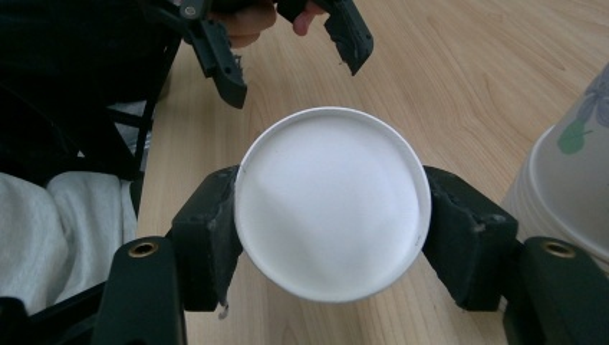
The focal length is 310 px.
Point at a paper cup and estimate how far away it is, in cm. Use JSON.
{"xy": [332, 200], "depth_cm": 8.7}
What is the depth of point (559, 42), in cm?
29.4
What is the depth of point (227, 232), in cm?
8.0
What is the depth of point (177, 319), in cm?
5.2
